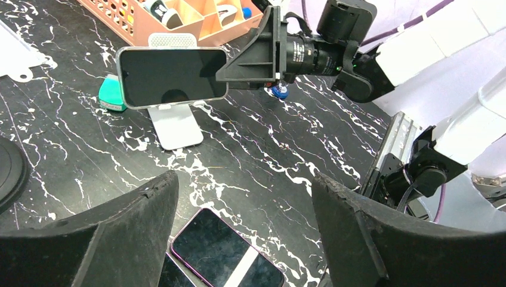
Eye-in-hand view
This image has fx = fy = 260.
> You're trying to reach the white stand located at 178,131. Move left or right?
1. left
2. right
1
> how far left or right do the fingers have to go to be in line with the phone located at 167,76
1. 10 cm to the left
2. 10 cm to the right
1
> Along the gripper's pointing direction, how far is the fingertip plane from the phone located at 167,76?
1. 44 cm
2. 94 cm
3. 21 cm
3
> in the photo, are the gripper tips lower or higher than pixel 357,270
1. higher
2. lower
1
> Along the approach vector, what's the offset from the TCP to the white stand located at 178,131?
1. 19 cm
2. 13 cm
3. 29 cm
1
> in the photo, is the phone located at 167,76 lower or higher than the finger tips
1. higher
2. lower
1
